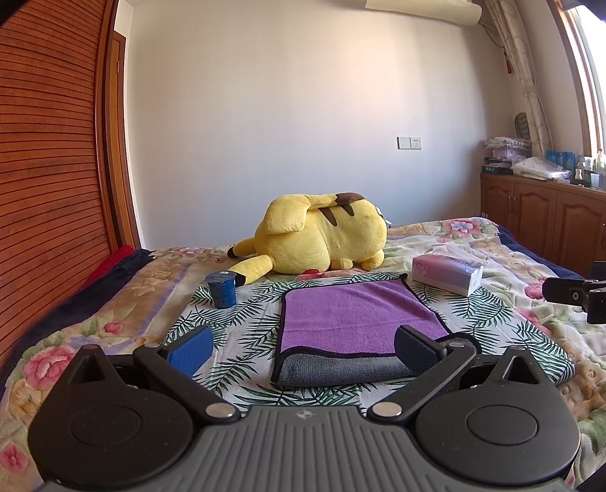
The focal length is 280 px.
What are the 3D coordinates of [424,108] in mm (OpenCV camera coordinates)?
(790, -1024, 1556)

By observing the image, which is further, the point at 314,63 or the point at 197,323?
the point at 314,63

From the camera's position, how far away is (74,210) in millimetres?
604

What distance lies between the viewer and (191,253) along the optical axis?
96.9 centimetres

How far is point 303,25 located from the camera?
1.352 m

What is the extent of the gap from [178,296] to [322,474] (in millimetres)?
694

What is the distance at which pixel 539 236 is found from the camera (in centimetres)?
117.9

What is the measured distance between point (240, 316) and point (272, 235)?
0.903 ft

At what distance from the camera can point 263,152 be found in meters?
1.644

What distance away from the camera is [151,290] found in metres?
0.652

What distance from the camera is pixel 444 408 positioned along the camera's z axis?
5.7 centimetres

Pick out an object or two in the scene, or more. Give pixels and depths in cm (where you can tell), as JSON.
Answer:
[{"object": "blue cup", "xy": [222, 289], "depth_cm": 55.9}, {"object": "yellow plush toy", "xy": [318, 238], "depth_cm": 76.5}, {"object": "wooden wardrobe", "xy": [49, 189]}, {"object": "tissue pack", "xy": [447, 272], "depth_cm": 55.2}, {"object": "palm-leaf cloth", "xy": [242, 329], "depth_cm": 49.6}, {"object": "purple towel", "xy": [352, 318], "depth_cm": 49.4}]

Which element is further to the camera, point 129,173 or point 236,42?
point 129,173

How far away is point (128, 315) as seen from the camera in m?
0.541

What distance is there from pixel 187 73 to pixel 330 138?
106.8 centimetres

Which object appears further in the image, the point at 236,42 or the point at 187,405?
the point at 236,42

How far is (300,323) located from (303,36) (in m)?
1.801

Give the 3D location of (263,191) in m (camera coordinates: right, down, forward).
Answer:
(-0.263, -0.446, 1.727)
